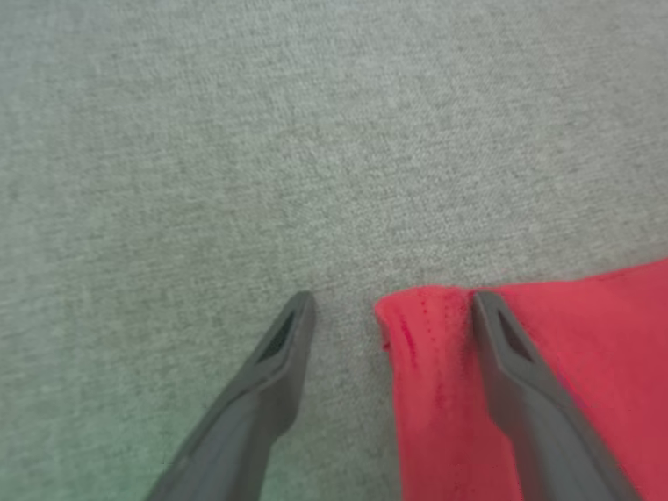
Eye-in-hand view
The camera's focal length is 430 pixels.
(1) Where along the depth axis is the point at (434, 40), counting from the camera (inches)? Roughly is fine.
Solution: about 5 in
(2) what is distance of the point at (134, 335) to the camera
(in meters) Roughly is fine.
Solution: about 0.09 m
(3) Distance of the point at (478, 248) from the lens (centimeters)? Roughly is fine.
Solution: about 10 cm
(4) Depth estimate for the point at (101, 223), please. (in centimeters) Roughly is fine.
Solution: about 10 cm
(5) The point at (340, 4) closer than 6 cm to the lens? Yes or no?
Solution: no
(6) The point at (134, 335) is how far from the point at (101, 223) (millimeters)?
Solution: about 27 mm
